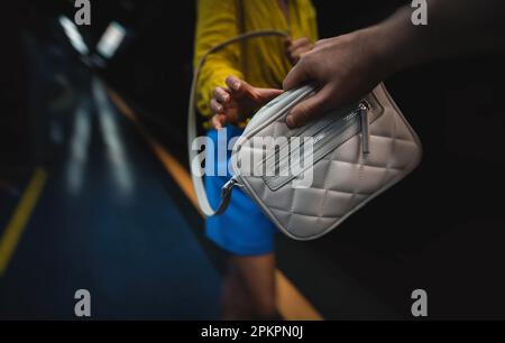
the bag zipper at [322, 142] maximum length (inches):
5.7
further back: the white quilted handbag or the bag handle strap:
bag handle strap
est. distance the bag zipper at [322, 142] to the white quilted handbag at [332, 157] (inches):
0.9
